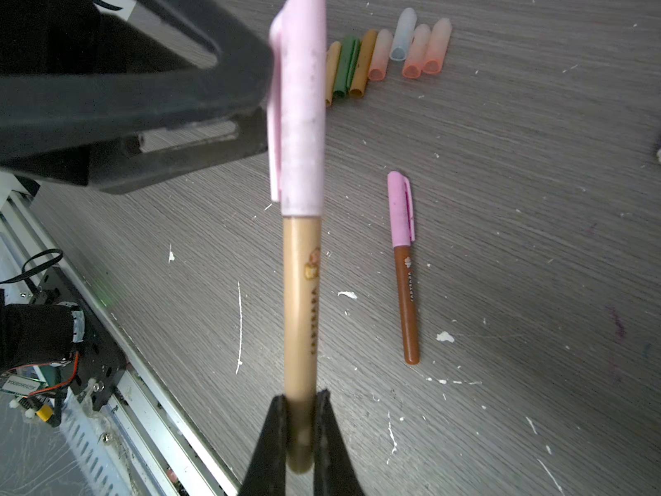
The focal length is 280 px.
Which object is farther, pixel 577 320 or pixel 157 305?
pixel 157 305

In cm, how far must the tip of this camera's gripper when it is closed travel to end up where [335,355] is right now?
13.8

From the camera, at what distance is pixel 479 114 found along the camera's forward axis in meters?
0.23

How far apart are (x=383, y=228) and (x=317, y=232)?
160 millimetres

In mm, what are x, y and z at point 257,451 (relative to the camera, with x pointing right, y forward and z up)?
(-18, 67, -47)

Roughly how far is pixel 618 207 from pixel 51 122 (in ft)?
0.93

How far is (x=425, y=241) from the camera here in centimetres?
22.5

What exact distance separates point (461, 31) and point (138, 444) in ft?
1.54

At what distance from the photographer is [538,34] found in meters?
0.23

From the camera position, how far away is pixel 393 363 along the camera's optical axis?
215 millimetres

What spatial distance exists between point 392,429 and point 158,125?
225 millimetres

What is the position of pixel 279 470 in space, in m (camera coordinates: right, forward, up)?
(-0.012, 0.062, -0.048)

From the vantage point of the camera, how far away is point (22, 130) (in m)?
0.06

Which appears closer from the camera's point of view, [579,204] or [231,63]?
[231,63]

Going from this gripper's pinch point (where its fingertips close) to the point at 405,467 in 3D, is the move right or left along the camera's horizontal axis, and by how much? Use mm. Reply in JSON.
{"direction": "right", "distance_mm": 63}

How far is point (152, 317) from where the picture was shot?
0.948ft

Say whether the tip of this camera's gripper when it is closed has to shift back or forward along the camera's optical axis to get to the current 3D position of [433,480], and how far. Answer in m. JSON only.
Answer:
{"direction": "forward", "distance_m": 0.101}

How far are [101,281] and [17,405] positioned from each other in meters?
0.18

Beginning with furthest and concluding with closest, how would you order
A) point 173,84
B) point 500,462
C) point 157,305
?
point 157,305
point 500,462
point 173,84

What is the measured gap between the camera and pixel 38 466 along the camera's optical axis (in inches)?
11.36

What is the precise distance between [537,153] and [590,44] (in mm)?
82

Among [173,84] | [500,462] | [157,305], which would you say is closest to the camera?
[173,84]

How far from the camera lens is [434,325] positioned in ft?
0.70

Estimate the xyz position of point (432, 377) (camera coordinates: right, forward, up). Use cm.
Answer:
(7.1, 20.6, -8.6)

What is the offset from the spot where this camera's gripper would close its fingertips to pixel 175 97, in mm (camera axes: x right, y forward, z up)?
(-29, -24, 88)

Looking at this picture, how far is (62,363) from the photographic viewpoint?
0.29 metres

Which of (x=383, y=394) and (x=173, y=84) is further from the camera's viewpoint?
(x=383, y=394)
